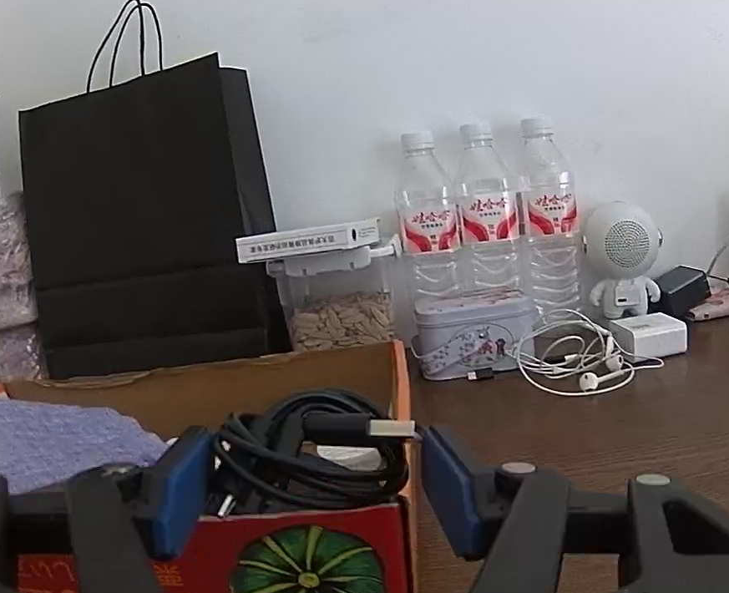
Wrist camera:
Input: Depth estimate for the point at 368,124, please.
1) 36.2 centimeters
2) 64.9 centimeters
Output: 2) 64.9 centimeters
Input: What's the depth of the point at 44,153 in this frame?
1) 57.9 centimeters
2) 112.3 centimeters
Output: 1) 57.9 centimeters
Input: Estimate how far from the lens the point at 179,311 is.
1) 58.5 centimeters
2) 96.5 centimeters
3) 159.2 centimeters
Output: 1) 58.5 centimeters
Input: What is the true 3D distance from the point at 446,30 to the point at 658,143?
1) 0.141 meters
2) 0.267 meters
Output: 2) 0.267 meters
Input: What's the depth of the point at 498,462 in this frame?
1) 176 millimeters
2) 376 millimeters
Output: 2) 376 millimeters
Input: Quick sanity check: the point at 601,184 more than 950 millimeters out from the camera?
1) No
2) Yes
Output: 1) No
